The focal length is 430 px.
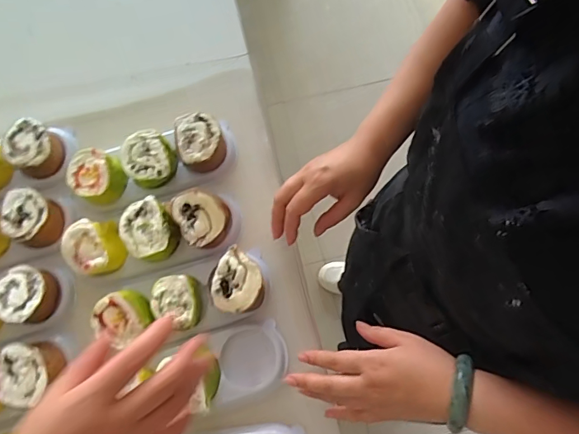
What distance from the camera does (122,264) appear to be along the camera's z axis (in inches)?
20.44

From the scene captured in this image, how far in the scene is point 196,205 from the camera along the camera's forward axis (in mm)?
488

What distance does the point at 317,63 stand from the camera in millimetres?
1818

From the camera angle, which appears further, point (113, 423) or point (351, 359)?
point (351, 359)

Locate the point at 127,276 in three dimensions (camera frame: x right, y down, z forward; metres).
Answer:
(-0.196, 0.072, 0.522)

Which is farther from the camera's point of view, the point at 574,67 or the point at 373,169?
the point at 373,169

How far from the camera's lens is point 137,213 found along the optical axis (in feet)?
1.622

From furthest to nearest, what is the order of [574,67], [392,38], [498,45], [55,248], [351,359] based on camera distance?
1. [392,38]
2. [55,248]
3. [351,359]
4. [498,45]
5. [574,67]

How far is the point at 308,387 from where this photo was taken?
0.444 metres

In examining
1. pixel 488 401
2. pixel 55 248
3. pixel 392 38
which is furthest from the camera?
pixel 392 38

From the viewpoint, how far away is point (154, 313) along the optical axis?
0.474 meters

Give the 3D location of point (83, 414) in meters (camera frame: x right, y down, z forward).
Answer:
(-0.138, 0.133, 0.290)

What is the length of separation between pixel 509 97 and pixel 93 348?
0.349 meters

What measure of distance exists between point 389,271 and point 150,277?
0.285 metres

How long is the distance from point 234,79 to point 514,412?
505 mm

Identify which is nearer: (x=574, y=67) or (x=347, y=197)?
(x=574, y=67)

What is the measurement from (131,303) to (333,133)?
130.3cm

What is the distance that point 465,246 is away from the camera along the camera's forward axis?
31.8 cm

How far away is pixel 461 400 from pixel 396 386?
5.8 centimetres

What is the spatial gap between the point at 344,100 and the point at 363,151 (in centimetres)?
123.0

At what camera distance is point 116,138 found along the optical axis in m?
0.585

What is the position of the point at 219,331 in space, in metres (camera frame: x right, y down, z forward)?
(-0.081, 0.132, 0.499)

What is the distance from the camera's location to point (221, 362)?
48.9cm
